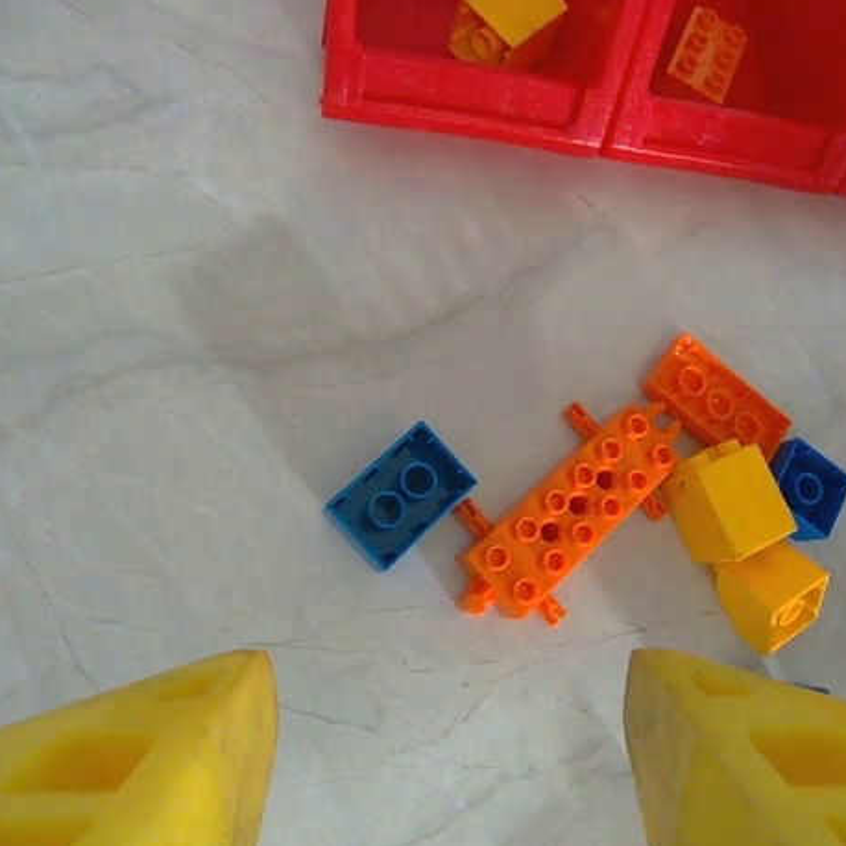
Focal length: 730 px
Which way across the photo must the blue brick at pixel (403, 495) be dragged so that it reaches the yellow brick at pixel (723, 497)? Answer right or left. right
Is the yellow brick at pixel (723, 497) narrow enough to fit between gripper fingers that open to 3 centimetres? nope
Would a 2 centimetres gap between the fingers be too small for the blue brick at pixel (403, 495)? yep
